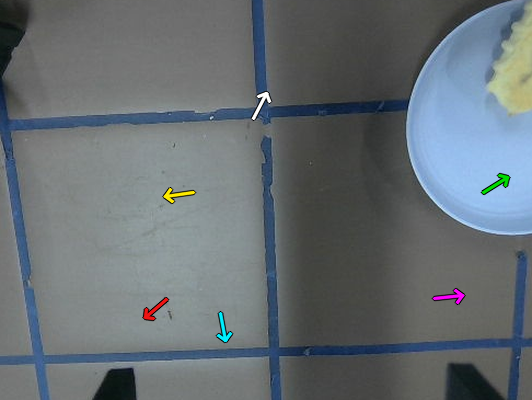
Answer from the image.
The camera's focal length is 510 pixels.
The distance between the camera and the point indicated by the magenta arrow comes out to 19.7 in.
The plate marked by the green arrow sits 18.4 in from the camera.
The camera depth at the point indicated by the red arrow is 19.8 in.
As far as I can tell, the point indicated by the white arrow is 17.8 in from the camera.
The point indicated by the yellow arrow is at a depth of 18.6 in.
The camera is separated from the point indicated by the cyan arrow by 20.1 in.
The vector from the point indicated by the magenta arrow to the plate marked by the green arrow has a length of 4.8 in.
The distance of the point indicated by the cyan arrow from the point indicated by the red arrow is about 3.3 in.
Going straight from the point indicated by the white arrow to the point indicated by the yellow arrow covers 5.3 in.
